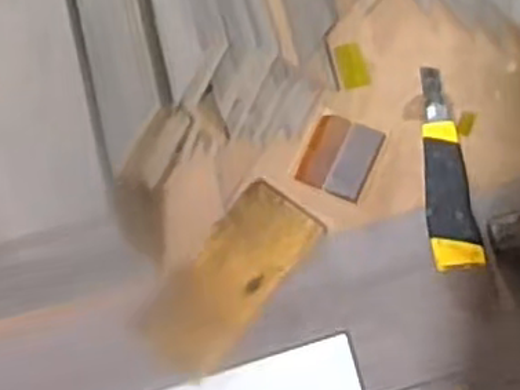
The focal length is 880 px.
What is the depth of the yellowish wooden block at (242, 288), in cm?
69.0
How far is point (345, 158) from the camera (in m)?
0.736
